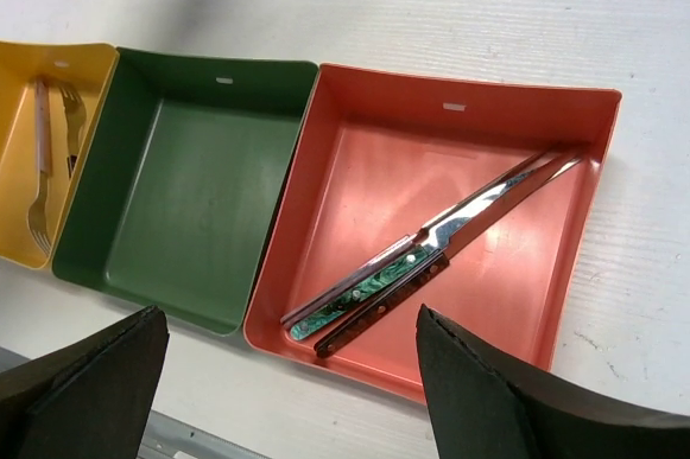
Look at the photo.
**How far are the fingers' ends from the red tray located at 369,176?**
232 millimeters

**Sideways adjustment for the teal-handled knife located at 369,285?**
right 48 millimeters

**How far away does the dark-handled knife located at 388,307 sit from the point where this was shot?**
332 millimeters

**do i go right to grab the dark-handled knife located at 388,307? Reply YES or NO.**
YES

**Is the green tray located at 191,187 beyond where the jaws end up after a 400 millimeters advance along their pointing direction? Reply YES or NO.**
NO

**gripper has to go left to reach the green tray located at 191,187? Reply YES or NO.**
YES

